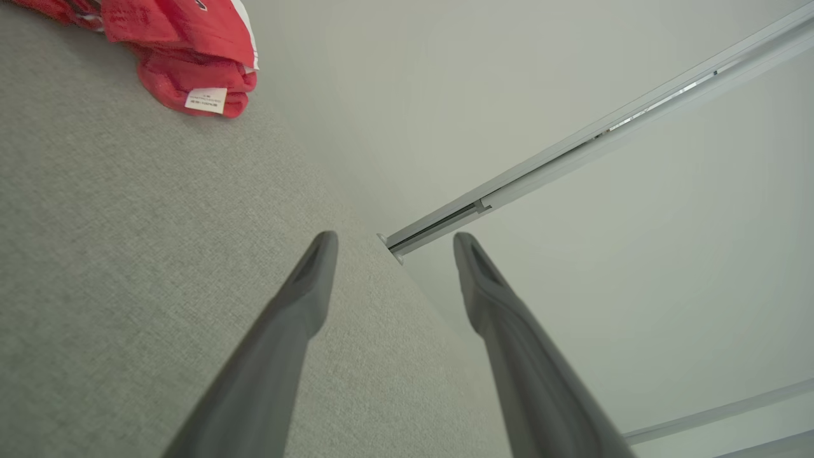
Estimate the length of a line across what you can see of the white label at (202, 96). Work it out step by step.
Physical size ≈ 2.7 cm
Edge pixels: (188, 94), (224, 101)
Size in the image = √((224 - 188)² + (101 - 94)²) = 37 px
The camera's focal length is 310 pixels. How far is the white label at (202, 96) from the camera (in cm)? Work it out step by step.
Distance from the camera = focal length × physical size / size in the image = 310 × 2.7 / 37 = 22.6 cm
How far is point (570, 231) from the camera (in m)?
0.743
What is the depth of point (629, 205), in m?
0.700
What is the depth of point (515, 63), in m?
0.587
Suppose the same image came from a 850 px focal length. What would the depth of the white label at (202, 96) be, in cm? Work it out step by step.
Distance from the camera = focal length × physical size / size in the image = 850 × 2.7 / 37 = 62.0 cm
